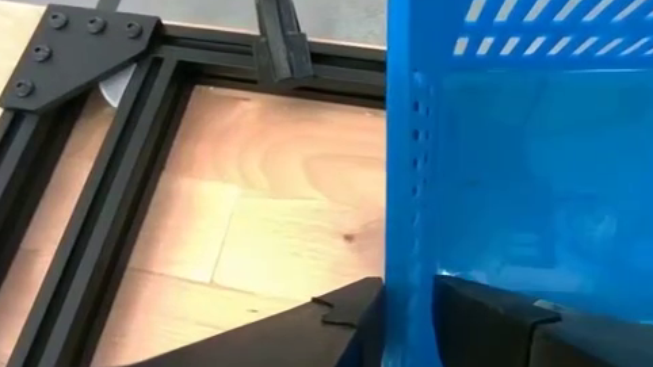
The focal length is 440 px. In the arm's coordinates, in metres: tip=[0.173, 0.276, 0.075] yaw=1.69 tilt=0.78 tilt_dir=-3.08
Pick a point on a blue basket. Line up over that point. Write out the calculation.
Blue basket: at (590, 104)
Where the gripper would land: (379, 350)
Error right in the picture ≈ 0.081 m
Error up in the picture ≈ 0.087 m
Picture right, in the arm's axes = (cos(yaw), sin(yaw)) = (cos(1.69), sin(1.69)) = (-0.119, 0.993)
Picture up, in the arm's axes = (-sin(yaw), cos(yaw)) = (-0.993, -0.119)
Move = error right · picture right + error up · picture up = 0.081 · (-0.119, 0.993) + 0.087 · (-0.993, -0.119) = (-0.096, 0.070) m
New position = tip + move = (0.173, 0.276) + (-0.096, 0.070) = (0.077, 0.346) m
Length of the move = √((-0.096)² + 0.070²) = 0.119 m
Lined up before the move (within 0.02 m)? 0.119 ≥ 0.02, so no
